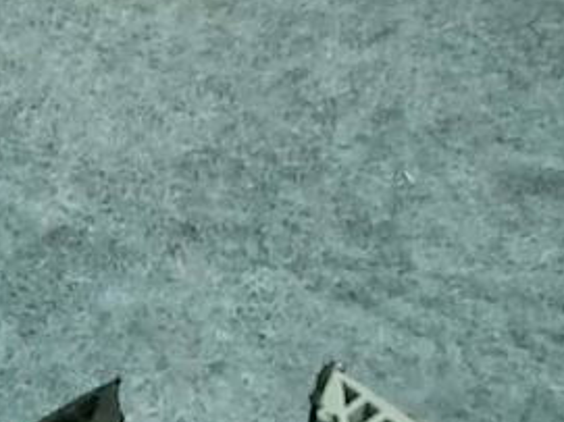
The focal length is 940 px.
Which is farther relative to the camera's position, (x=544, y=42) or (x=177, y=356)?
(x=544, y=42)

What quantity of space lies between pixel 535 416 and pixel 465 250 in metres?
0.03

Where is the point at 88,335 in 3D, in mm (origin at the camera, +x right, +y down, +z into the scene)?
(-36, 23, 173)

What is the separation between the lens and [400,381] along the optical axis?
0.18 metres

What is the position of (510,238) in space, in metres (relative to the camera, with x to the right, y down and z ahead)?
(0.044, 0.005, 0.188)

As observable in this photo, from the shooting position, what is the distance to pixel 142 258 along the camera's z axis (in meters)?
0.18

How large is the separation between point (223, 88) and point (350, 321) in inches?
2.10

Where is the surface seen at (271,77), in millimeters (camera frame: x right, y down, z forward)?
(-2, -27, 194)

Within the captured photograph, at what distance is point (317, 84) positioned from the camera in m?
0.19

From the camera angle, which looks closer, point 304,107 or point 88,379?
point 88,379

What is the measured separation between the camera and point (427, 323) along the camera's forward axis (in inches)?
7.14

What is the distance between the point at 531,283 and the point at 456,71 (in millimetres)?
46

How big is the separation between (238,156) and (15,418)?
0.07 m

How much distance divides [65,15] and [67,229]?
46mm

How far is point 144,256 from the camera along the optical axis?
0.18 meters

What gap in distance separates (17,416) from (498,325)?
92 mm

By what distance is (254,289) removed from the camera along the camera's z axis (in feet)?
0.59

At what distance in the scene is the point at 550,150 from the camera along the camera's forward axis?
0.640 feet

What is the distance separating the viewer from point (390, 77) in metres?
0.20

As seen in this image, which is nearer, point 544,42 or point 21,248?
point 21,248

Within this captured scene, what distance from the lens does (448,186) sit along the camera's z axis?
190 millimetres
